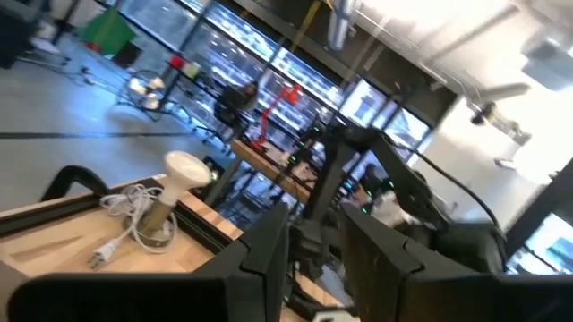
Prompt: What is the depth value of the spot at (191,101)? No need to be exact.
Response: 450 centimeters

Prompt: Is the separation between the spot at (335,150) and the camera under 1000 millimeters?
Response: yes

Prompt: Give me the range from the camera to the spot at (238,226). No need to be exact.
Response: 240 centimeters

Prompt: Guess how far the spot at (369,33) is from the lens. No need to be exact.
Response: 414 centimeters

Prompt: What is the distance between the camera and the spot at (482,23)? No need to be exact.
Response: 288 centimeters

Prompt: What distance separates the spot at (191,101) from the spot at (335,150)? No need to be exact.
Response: 427 centimeters

